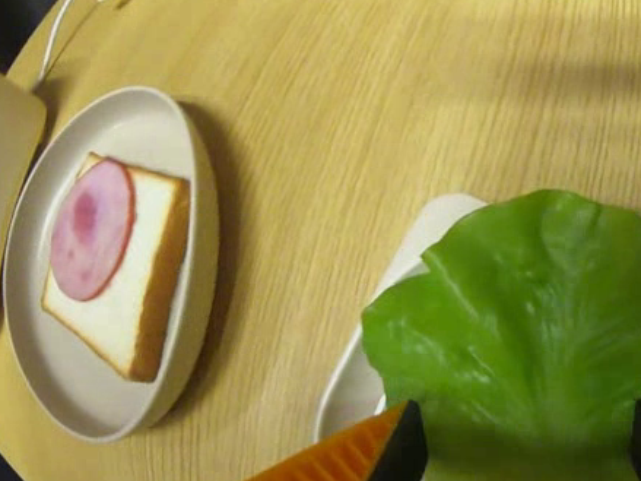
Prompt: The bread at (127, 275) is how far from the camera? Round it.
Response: 23 centimetres

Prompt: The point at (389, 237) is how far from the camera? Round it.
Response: 19 centimetres

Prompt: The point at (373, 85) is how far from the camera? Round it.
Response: 22 centimetres

